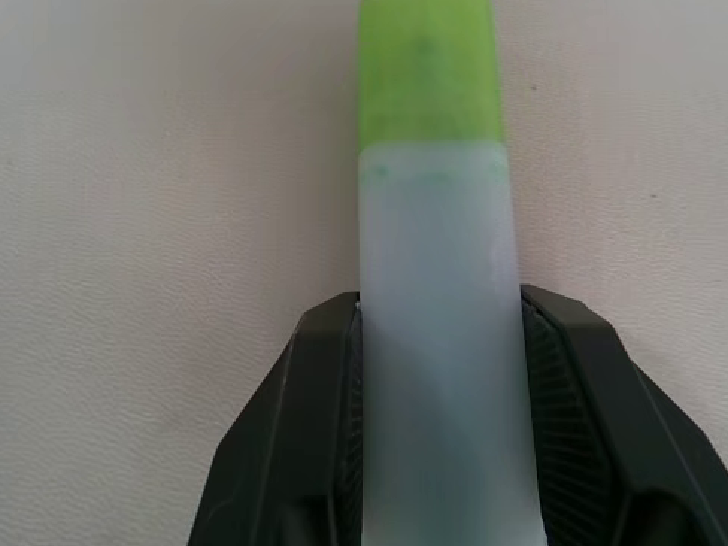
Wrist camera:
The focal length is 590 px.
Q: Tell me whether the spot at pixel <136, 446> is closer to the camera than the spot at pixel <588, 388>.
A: No.
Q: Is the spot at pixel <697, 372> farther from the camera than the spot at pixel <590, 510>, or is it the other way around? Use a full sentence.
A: Of the spot at pixel <697, 372> and the spot at pixel <590, 510>, the one farther from the camera is the spot at pixel <697, 372>.
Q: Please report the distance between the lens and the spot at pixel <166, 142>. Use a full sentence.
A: In camera coordinates, the spot at pixel <166, 142> has a depth of 116mm.
